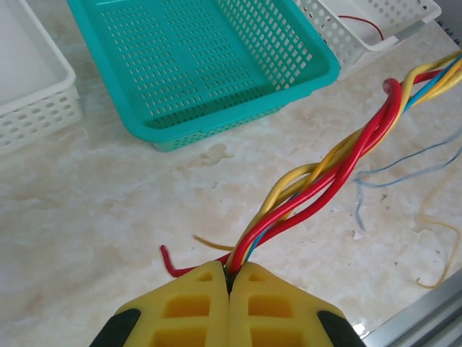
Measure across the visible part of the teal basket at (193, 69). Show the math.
True size ≈ 25.9 cm
Opposite edges: (102, 75), (337, 75)
Size in pixels = 337 - 102 = 235 px
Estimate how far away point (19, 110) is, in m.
0.29
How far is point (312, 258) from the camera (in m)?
0.35
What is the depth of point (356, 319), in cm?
33.1
